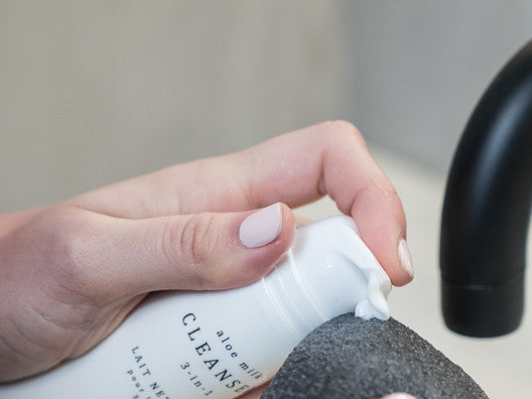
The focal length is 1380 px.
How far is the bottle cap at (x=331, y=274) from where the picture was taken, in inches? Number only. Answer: 15.9
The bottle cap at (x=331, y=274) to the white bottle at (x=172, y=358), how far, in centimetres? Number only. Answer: 5.6
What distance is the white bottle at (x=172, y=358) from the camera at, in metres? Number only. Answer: 0.421
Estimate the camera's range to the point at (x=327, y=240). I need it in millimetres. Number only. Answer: 408
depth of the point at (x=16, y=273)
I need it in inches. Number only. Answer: 18.8
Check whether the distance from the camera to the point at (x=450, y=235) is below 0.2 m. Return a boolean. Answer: false
